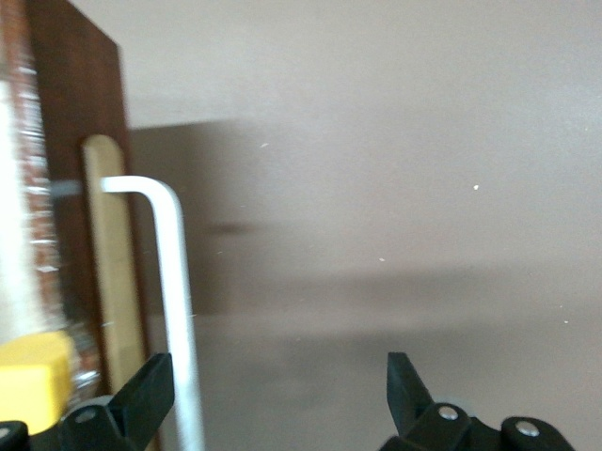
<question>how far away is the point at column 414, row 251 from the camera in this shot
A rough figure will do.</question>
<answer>13 inches</answer>
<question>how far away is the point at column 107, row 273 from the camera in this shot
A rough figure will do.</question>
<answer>7 inches</answer>
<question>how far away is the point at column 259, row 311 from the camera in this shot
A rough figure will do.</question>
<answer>13 inches</answer>
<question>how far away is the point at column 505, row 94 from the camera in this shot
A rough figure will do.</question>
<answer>12 inches</answer>
